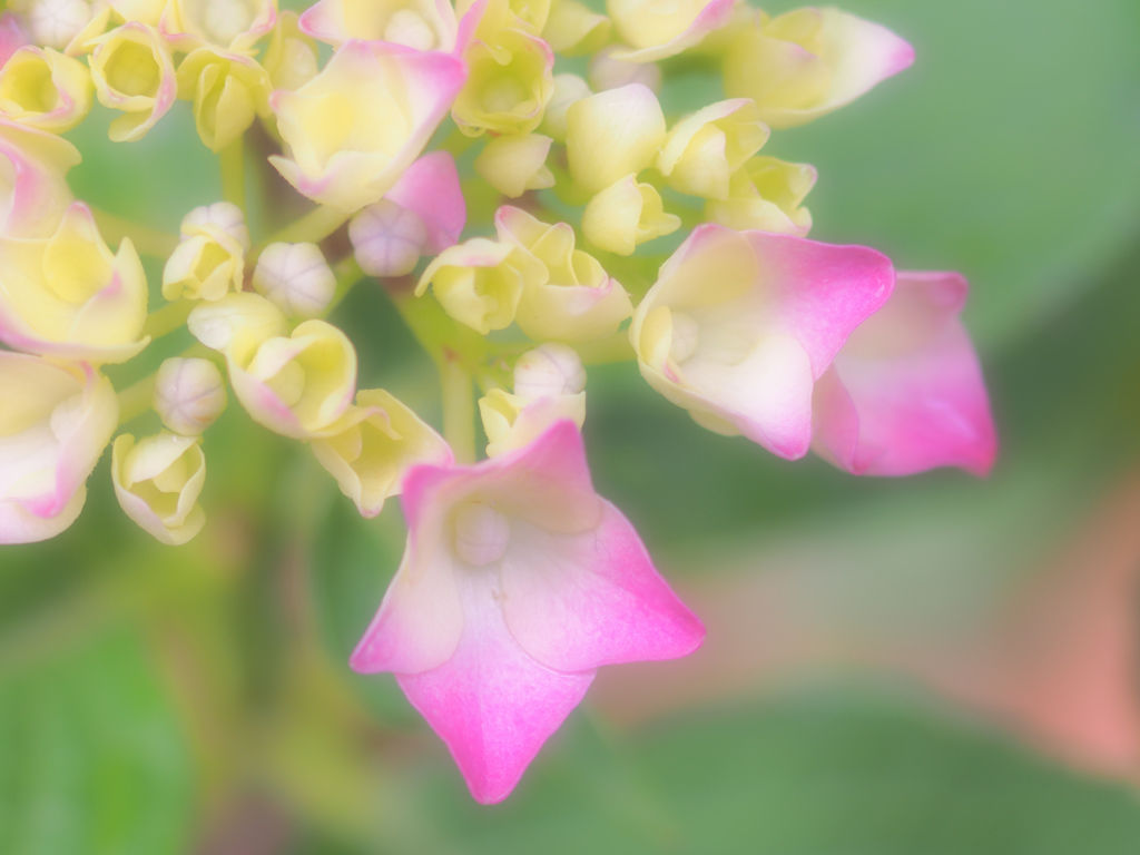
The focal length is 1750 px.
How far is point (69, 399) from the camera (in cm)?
10.3
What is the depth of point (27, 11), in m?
0.109
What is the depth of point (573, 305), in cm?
10.0
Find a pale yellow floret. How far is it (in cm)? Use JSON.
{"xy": [809, 61], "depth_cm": 11.2}
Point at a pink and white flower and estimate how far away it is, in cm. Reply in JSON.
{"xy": [516, 603], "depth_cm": 10.3}
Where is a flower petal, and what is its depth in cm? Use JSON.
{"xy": [492, 698], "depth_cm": 10.0}
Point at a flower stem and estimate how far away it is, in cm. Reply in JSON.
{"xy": [458, 408], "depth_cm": 10.5}
